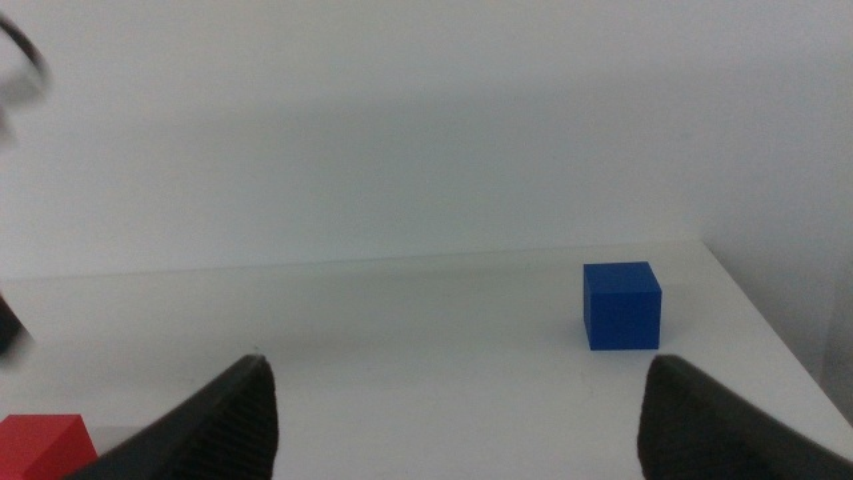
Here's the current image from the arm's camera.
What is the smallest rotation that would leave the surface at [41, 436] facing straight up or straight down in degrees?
around 3°
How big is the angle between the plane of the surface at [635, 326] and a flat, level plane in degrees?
around 85°
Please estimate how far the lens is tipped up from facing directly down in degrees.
around 67°
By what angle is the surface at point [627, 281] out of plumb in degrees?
around 90°
